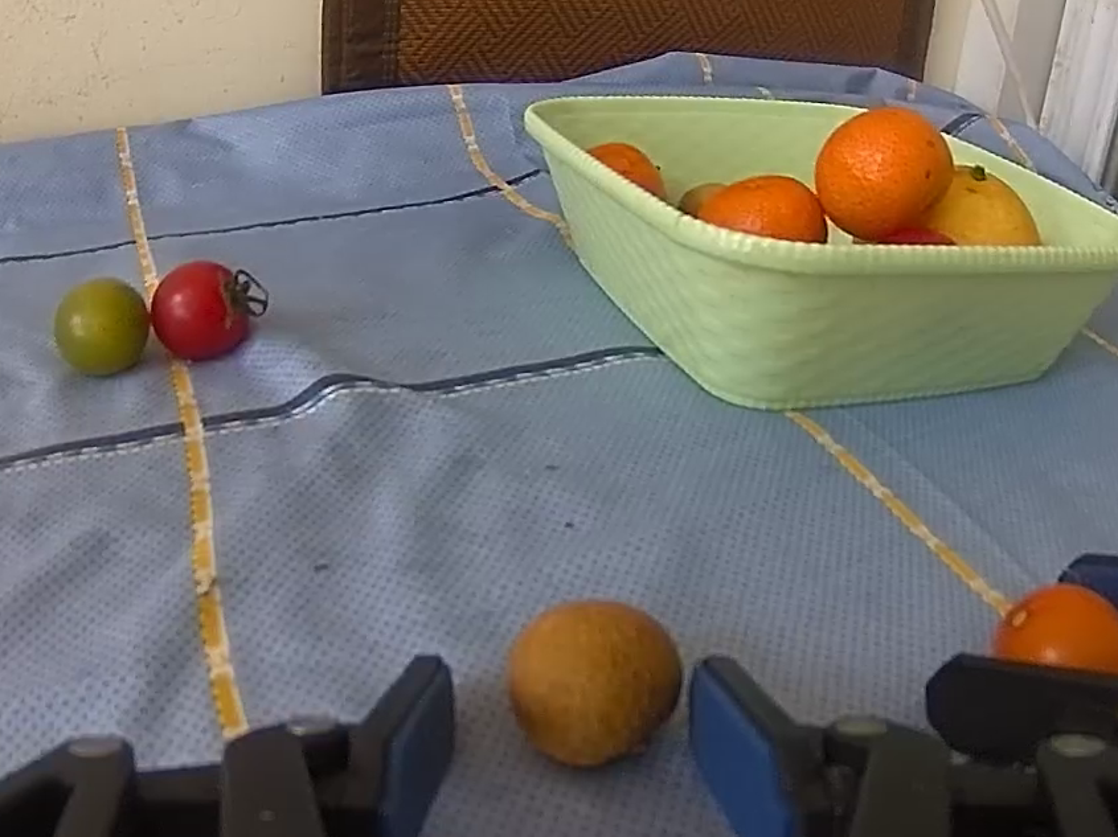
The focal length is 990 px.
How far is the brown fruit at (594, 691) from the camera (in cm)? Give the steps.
Physical size ≈ 2.7 cm
Opposite edges: (594, 600), (594, 768)
Size in pixels = 768 − 600 = 168 px
Distance from the camera = focal length × physical size ÷ size in pixels = 990 × 2.7 ÷ 168 = 15.9 cm
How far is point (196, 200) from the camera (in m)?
0.399
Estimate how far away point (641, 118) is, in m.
0.365
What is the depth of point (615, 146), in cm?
33.6
